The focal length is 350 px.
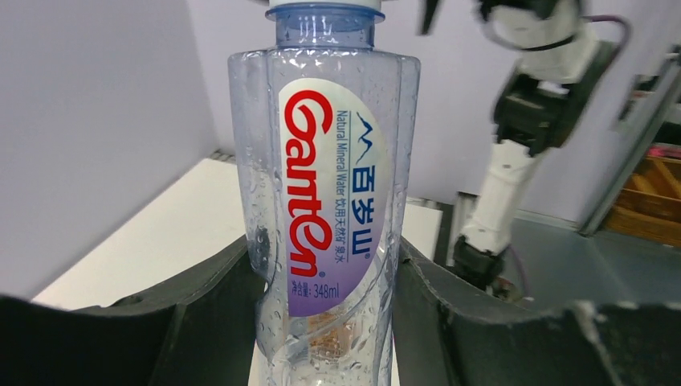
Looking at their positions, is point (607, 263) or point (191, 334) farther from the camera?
point (607, 263)

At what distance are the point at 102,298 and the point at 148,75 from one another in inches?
19.43

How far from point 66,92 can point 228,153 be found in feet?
1.659

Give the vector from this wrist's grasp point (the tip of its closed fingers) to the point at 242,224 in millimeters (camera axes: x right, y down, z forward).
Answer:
(-222, 48, 671)

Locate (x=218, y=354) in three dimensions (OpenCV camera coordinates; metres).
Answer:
(-0.031, 0.040, 0.088)

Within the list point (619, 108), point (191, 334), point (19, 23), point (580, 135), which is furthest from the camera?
point (580, 135)

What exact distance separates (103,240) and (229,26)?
1.935ft

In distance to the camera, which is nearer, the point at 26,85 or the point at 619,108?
the point at 26,85

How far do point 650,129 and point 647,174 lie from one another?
49.4 centimetres

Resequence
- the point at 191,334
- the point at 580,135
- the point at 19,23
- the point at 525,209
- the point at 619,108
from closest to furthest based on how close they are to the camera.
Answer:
the point at 191,334, the point at 19,23, the point at 619,108, the point at 580,135, the point at 525,209

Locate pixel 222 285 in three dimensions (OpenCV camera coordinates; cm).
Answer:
(-3.0, 2.3, 9.0)

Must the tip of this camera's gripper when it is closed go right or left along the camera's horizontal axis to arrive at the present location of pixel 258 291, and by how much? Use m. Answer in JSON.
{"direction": "left", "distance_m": 0.024}

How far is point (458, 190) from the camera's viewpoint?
0.905 m

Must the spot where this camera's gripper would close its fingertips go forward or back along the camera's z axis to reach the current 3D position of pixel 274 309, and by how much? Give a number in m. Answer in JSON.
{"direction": "back", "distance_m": 0.047}

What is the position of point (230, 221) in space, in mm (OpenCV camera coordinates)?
(-259, 57, 829)

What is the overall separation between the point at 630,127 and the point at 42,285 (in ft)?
3.920

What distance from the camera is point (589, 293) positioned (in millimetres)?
681

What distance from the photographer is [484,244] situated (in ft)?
1.834

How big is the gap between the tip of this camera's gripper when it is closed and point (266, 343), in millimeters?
52

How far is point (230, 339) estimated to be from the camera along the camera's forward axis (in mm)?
98

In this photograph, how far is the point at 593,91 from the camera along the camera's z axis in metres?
0.401

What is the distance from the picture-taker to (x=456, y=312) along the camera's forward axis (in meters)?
0.064

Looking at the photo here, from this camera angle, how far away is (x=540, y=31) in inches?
12.16

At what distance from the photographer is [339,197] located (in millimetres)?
86

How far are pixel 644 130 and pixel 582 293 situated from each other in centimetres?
33.1

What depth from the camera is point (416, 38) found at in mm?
726
